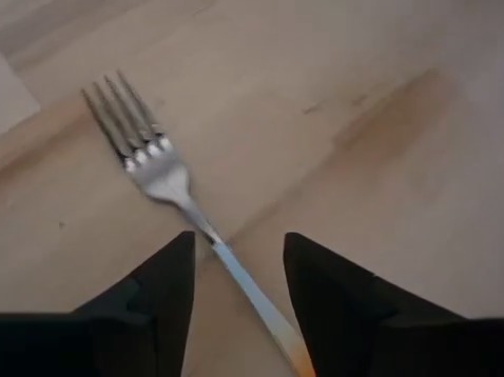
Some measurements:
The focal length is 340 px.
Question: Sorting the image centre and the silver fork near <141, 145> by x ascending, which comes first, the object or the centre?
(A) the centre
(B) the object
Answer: (B)

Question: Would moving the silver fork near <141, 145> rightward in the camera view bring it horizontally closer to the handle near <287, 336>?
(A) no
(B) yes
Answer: (B)

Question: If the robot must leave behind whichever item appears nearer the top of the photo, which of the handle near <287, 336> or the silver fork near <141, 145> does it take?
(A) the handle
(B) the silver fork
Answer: (A)

